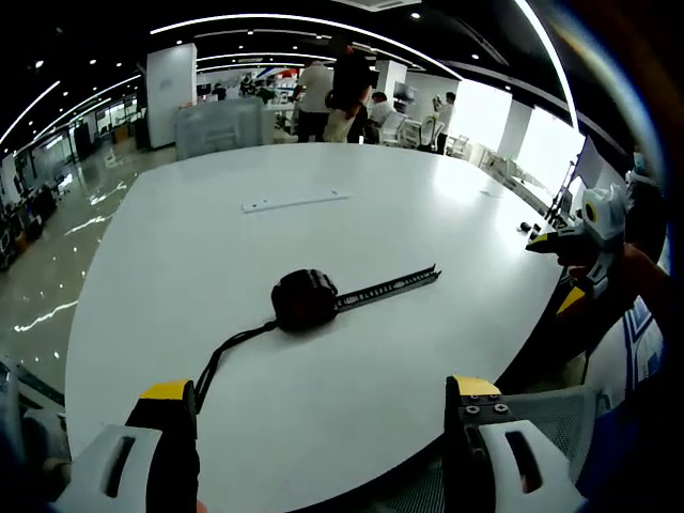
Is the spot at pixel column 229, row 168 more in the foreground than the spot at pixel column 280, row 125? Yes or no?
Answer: Yes
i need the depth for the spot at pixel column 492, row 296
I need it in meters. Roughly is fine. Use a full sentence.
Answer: The camera is separated from the spot at pixel column 492, row 296 by 0.40 meters.
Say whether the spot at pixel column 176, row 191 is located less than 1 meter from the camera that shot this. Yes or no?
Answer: Yes
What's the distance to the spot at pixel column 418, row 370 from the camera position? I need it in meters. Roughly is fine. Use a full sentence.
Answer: The z-distance from the camera to the spot at pixel column 418, row 370 is 0.28 meters.
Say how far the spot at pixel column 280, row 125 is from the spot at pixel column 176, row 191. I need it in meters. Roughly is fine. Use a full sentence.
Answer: The direct distance between the spot at pixel column 280, row 125 and the spot at pixel column 176, row 191 works out to 3.94 meters.
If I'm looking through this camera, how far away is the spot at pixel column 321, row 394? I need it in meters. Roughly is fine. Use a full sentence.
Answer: The z-distance from the camera to the spot at pixel column 321, row 394 is 0.25 meters.
